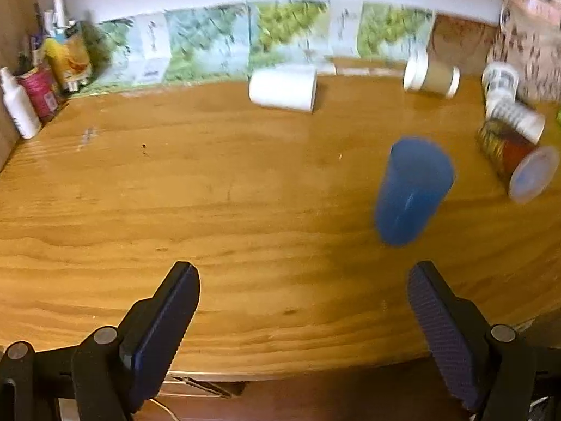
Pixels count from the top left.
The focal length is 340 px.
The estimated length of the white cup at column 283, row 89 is 9.4 centimeters.
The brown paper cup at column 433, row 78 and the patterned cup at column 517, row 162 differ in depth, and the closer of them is the patterned cup.
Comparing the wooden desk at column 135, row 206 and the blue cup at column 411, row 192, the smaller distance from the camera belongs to the blue cup.
